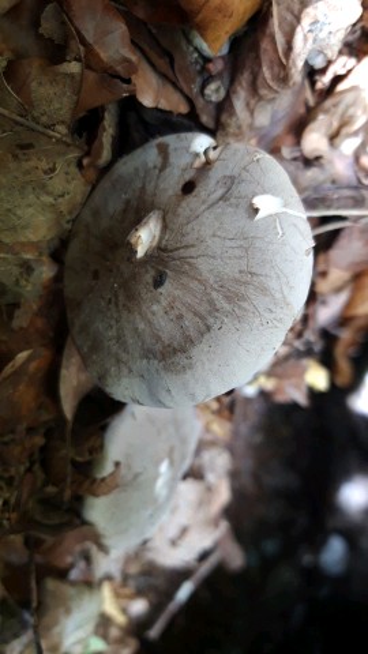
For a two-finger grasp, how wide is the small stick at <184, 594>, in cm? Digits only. 0.6
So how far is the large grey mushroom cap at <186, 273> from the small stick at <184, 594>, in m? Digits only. 0.192
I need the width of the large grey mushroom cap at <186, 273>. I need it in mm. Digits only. 81
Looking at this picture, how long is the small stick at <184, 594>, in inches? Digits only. 1.9
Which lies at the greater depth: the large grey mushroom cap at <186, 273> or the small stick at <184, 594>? small stick
